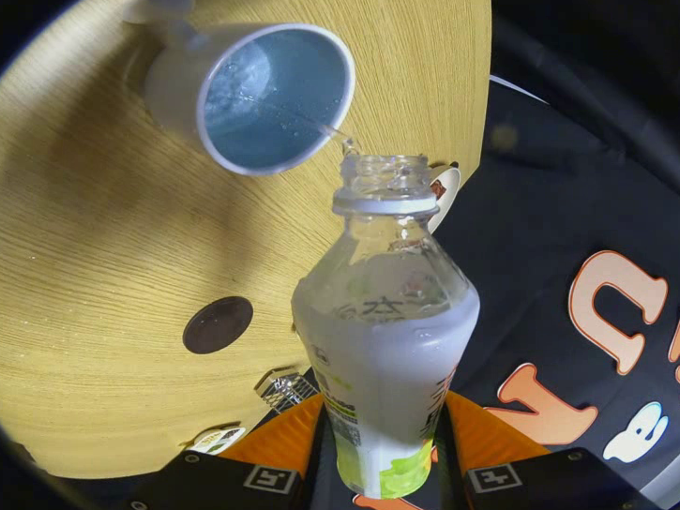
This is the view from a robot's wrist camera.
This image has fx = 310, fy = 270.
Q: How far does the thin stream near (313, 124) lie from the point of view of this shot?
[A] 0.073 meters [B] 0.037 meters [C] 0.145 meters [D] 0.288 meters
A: [C] 0.145 meters
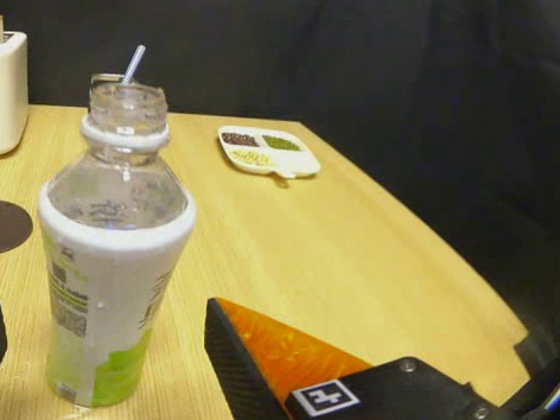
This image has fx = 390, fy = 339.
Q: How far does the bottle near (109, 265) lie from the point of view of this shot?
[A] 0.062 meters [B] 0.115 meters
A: [B] 0.115 meters
